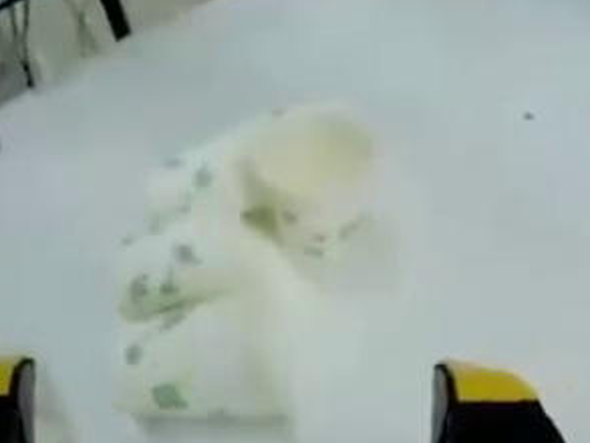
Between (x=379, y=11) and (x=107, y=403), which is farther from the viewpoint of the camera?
(x=379, y=11)

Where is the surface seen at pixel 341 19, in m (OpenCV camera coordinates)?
(0.069, -0.266, 0.522)

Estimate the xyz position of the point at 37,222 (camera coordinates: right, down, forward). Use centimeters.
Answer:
(-22.9, 0.5, 33.3)

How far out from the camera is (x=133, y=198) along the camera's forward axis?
34.3 centimetres

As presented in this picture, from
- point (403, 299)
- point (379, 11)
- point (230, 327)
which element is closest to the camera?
point (230, 327)

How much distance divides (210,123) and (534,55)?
1.308 ft

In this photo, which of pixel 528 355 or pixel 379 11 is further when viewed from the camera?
pixel 379 11

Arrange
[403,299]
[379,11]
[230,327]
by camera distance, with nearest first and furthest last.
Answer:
[230,327] → [403,299] → [379,11]

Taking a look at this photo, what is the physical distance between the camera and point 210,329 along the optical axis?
0.194 metres

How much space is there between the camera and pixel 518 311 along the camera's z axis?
0.820 feet

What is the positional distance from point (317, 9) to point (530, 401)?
582mm

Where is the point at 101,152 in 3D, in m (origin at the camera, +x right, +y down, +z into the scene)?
(-0.190, -0.067, 0.388)

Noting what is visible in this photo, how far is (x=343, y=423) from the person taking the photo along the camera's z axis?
0.721ft

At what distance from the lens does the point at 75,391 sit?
23.5 cm

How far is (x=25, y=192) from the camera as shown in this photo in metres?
0.359

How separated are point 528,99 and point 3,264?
1.726 feet

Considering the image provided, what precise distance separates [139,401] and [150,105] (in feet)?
1.093

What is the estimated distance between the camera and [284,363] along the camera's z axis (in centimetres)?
24.6

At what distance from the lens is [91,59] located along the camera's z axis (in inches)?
20.87

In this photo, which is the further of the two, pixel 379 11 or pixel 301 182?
pixel 379 11

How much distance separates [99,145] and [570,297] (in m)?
0.435

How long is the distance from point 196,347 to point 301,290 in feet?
0.331

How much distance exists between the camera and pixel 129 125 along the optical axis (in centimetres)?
40.9
